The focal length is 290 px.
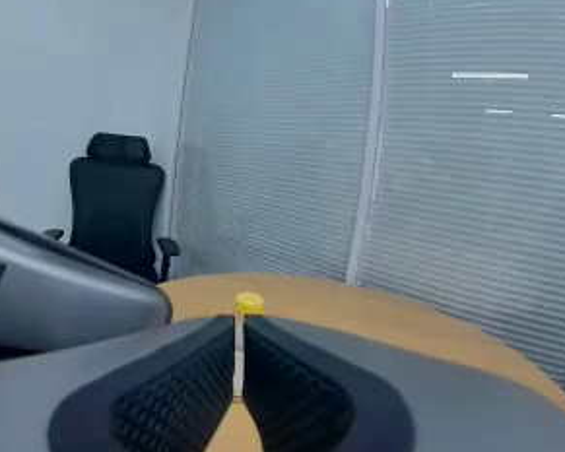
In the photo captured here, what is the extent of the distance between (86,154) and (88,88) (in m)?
0.353

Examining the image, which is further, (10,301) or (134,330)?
(134,330)

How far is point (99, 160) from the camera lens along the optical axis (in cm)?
130.6

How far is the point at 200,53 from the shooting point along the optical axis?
4.256 ft

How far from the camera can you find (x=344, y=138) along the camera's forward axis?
0.980m

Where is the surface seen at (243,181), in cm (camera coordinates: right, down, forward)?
(-16.7, -19.2, 125.8)

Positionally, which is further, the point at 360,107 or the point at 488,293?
the point at 360,107

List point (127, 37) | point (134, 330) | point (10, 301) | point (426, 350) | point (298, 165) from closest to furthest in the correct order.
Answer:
point (10, 301), point (134, 330), point (426, 350), point (298, 165), point (127, 37)

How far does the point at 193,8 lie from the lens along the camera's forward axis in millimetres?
1274

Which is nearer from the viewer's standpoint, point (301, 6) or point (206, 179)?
point (301, 6)

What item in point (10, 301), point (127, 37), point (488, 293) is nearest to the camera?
point (10, 301)

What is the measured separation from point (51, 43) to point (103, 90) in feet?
1.204

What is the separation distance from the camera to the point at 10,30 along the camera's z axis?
80.4 cm

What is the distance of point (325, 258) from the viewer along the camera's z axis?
3.586ft

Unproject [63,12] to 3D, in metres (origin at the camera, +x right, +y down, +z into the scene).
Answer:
(-1.076, -1.027, 0.950)

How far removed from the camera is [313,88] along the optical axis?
1007 mm

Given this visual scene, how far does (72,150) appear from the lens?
48.27 inches

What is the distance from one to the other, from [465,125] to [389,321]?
0.586 meters

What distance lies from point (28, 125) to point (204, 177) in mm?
928

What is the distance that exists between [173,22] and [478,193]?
1.731 metres

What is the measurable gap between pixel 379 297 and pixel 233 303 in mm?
461

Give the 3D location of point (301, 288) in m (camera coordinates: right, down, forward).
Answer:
(0.061, 0.193, 0.929)

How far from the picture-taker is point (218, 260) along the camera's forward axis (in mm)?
1418
